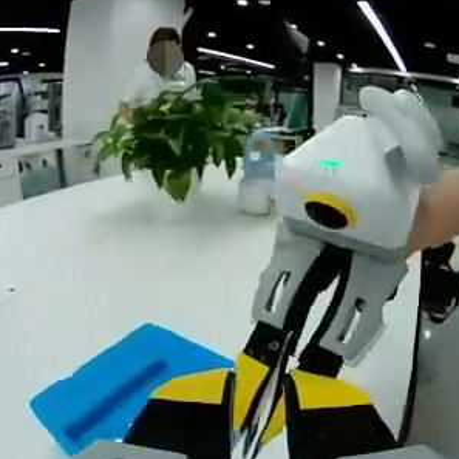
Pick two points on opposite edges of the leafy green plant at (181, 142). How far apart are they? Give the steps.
Physical size: about 33.7 cm
Endpoints: (122, 171), (246, 111)
Size in the image = sqrt((246 - 122)^2 + (171 - 111)^2) = 138 px
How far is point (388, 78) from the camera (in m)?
4.798
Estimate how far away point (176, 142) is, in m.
0.634
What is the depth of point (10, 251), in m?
0.545
